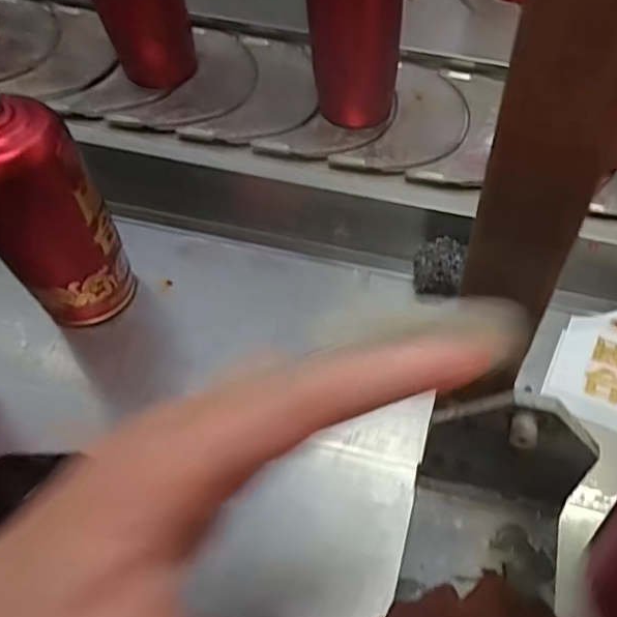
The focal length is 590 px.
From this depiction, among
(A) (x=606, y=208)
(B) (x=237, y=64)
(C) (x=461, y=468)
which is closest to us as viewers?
(C) (x=461, y=468)

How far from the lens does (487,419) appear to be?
315mm

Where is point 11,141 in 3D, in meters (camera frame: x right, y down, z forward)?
(-0.180, -0.100, 0.411)

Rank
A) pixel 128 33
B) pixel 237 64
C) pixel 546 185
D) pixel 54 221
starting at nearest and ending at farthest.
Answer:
1. pixel 546 185
2. pixel 54 221
3. pixel 128 33
4. pixel 237 64

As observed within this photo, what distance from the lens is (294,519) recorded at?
39.7cm

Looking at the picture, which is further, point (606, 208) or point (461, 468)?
point (606, 208)

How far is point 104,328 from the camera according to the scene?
1.713ft

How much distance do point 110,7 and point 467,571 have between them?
1.880 feet

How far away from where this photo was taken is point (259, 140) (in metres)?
0.605

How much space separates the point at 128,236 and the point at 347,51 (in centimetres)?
25.7

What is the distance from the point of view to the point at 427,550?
361mm

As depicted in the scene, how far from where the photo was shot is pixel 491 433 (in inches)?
12.55

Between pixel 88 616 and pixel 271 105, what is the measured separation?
57.6 centimetres

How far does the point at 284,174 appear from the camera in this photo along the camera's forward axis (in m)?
0.577

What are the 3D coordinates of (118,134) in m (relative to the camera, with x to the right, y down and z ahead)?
(-0.173, -0.160, 0.613)

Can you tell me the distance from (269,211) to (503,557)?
38.6cm

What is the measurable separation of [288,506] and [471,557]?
5.10 inches

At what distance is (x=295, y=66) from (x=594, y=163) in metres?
0.523

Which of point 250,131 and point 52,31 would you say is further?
point 52,31

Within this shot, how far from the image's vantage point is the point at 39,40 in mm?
727

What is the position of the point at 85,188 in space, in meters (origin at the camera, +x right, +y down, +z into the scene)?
(-0.150, -0.079, 0.448)

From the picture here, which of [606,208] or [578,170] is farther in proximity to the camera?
[606,208]

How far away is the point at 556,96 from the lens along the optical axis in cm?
18.4
